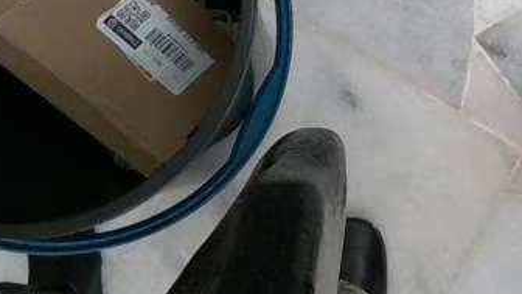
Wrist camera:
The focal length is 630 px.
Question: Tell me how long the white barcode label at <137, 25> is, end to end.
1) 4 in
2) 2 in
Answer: 1

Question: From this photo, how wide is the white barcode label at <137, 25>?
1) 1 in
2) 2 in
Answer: 2

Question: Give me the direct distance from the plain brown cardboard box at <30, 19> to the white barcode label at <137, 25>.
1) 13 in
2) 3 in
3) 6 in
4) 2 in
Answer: 2

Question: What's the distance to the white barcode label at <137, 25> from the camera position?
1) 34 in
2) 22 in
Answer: 2

